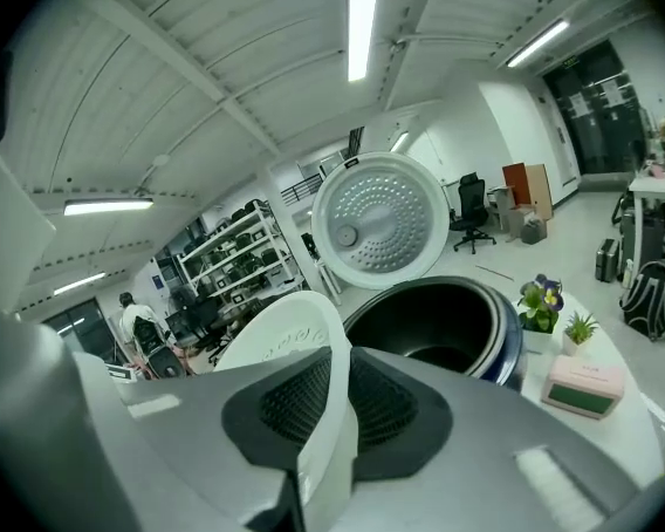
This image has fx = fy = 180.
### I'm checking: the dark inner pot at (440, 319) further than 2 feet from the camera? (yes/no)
no

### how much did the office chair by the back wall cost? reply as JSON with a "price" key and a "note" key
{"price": null, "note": "can't tell from a photo"}

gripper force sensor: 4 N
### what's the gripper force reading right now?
The gripper force sensor reads 4 N.

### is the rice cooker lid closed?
No, it's open.

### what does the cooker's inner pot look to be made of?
Dark coated metal.

